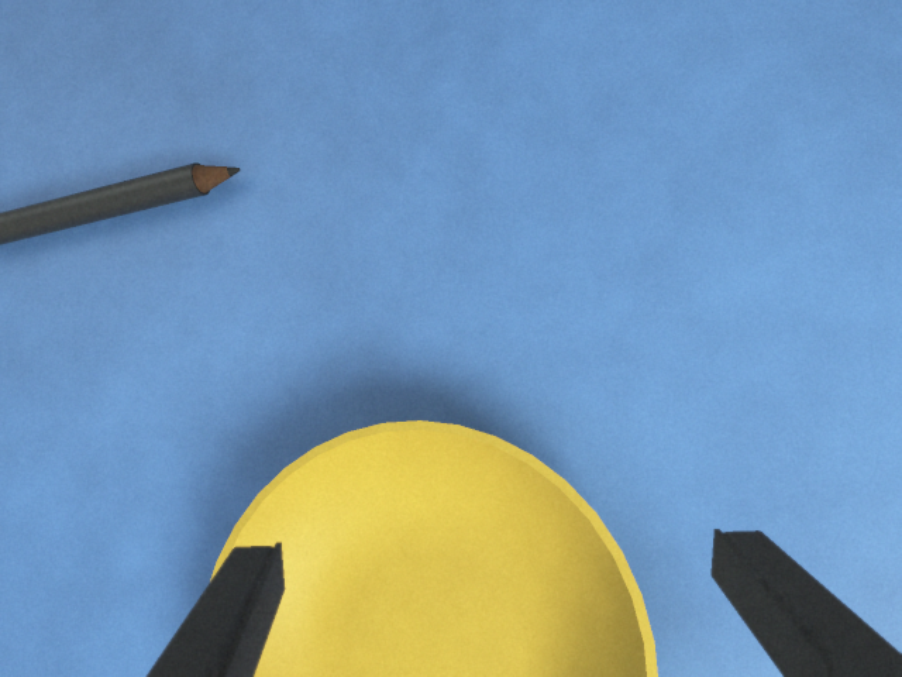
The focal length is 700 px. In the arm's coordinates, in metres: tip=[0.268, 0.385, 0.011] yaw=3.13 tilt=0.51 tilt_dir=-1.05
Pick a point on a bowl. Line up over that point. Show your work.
Bowl: at (441, 563)
Going straight down, the gripper lands at: (563, 523)
Error right in the picture ≈ -0.044 m
Error up in the picture ≈ -0.014 m
Picture right, in the arm's axes = (cos(yaw), sin(yaw)) = (cos(3.13), sin(3.13)) = (-1.000, 0.012)
Picture up, in the arm's axes = (-sin(yaw), cos(yaw)) = (-0.012, -1.000)
Move = error right × picture right + error up × picture up = -0.044 × (-1.000, 0.012) + (-0.014) × (-0.012, -1.000) = (0.044, 0.013) m
Target = tip + move = (0.268, 0.385) + (0.044, 0.013) = (0.312, 0.398) m
Distance to move = √(0.044² + 0.013²) = 0.046 m
Already lined up (within 0.02 m)? 0.046 ≥ 0.02, so no
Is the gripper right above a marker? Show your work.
Marker: at (112, 200)
Going straight down, the gripper lands at: (563, 523)
Error right in the picture ≈ -0.183 m
Error up in the picture ≈ 0.135 m
Picture right, in the arm's axes = (cos(yaw), sin(yaw)) = (cos(3.13), sin(3.13)) = (-1.000, 0.012)
Picture up, in the arm's axes = (-sin(yaw), cos(yaw)) = (-0.012, -1.000)
Move = error right × picture right + error up × picture up = -0.183 × (-1.000, 0.012) + 0.135 × (-0.012, -1.000) = (0.181, -0.137) m
Target = tip + move = (0.268, 0.385) + (0.181, -0.137) = (0.449, 0.248) m
Distance to move = √(0.181² + (-0.137)²) = 0.227 m
Lined up (within 0.02 m)? 0.227 ≥ 0.02, so no
